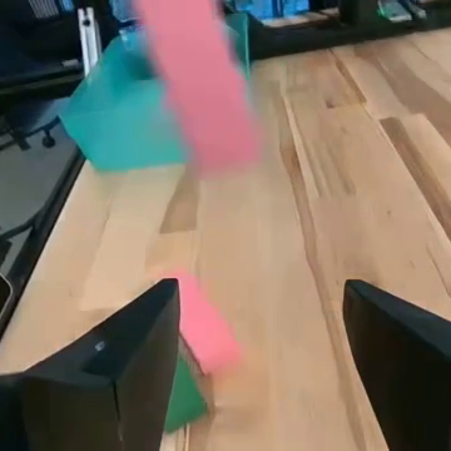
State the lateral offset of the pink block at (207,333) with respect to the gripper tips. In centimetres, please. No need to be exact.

Left: 3 cm

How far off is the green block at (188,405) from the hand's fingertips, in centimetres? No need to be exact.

13 cm

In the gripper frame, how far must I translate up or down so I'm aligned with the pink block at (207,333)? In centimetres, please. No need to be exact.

Down: 9 cm

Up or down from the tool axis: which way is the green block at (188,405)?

Down

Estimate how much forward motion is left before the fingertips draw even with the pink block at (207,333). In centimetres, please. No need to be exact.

11 cm

